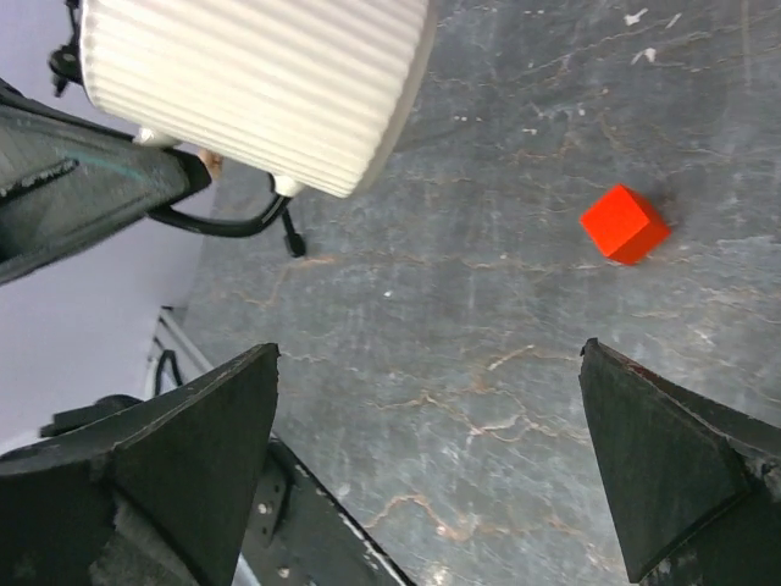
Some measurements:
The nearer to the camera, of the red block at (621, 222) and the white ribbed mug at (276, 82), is the white ribbed mug.
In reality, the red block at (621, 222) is 29mm wide.
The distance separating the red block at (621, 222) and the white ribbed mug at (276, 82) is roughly 156mm.
